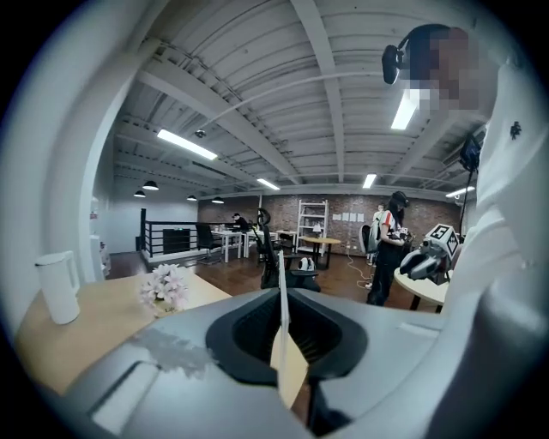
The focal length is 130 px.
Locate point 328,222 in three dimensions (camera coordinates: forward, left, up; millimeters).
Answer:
(4296, -1748, -40)

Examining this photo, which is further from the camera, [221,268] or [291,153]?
[291,153]

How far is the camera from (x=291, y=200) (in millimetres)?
4690

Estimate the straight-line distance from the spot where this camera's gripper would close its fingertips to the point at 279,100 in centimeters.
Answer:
229.6

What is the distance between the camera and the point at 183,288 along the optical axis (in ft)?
1.176

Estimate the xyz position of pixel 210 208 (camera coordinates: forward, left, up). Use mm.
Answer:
(5269, 2904, 548)

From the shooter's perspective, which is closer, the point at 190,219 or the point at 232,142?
the point at 232,142

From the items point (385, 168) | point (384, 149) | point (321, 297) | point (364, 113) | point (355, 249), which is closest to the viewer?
point (321, 297)

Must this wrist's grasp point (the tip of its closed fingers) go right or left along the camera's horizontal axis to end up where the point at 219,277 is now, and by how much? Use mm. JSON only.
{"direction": "left", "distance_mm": 1075}

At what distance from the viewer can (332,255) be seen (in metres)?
4.098

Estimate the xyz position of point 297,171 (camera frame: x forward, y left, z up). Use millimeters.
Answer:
(3982, -638, 1590)

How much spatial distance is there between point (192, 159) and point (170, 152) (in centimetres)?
61.7

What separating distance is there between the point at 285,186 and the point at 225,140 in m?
2.559

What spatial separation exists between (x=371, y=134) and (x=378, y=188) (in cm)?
233.7

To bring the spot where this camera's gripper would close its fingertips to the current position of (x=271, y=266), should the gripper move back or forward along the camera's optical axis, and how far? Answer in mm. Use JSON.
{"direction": "forward", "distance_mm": 997}

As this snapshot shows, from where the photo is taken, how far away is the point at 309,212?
14.648 feet

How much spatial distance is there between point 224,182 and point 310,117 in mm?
3997

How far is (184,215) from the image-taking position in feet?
15.001

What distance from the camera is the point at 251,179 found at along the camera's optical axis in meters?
4.339

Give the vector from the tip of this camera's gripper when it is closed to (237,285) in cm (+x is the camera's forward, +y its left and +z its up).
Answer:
(182.7, 66.2, -100.2)

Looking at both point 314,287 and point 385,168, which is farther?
point 385,168

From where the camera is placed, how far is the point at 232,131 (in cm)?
179.3

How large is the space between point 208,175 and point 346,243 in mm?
5171

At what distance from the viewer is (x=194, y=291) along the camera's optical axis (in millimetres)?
536

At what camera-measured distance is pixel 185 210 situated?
15.225 feet

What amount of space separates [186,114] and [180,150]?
1124 mm

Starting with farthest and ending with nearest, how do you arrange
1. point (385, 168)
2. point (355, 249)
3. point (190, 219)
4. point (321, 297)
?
point (190, 219) → point (355, 249) → point (385, 168) → point (321, 297)
